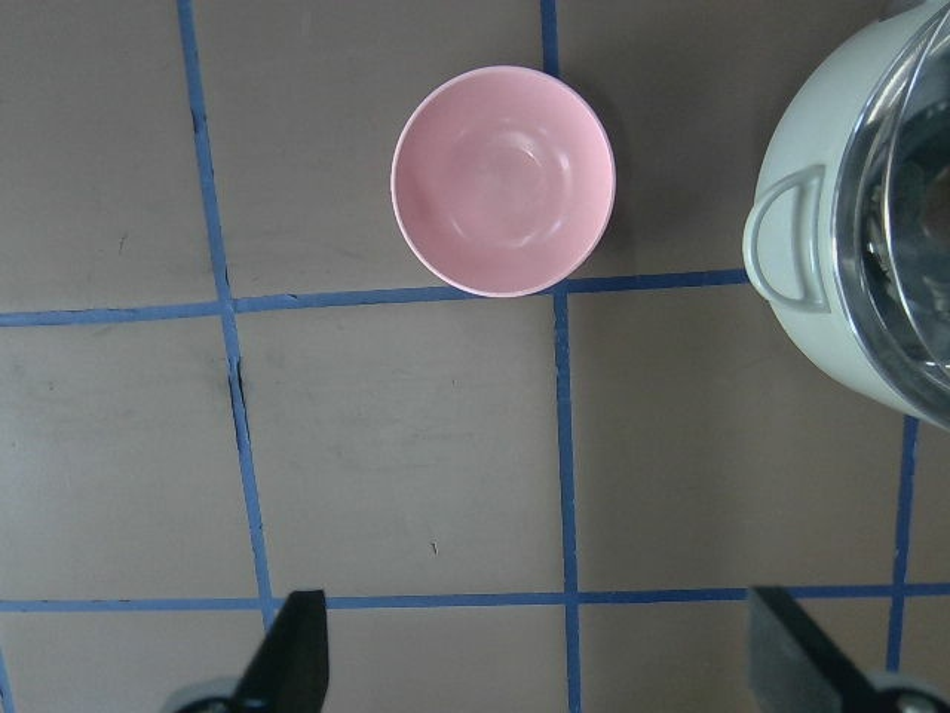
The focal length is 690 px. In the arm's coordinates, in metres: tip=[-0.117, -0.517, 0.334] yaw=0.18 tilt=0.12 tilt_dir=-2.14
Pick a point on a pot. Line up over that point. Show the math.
Pot: at (846, 241)
Spot straight below the gripper: (535, 349)
Error right in the picture ≈ 0.151 m
Error up in the picture ≈ 0.077 m
Picture right, in the arm's axes = (cos(yaw), sin(yaw)) = (cos(0.18), sin(0.18)) = (0.984, 0.179)
Picture up, in the arm's axes = (-sin(yaw), cos(yaw)) = (-0.179, 0.984)
Move = error right * picture right + error up * picture up = 0.151 * (0.984, 0.179) + 0.077 * (-0.179, 0.984) = (0.135, 0.103) m
New position = tip + move = (-0.117, -0.517) + (0.135, 0.103) = (0.018, -0.414) m
Distance to move = sqrt(0.135^2 + 0.103^2) = 0.170 m
Lined up before the move (within 0.02 m)? 0.170 >= 0.02, so no
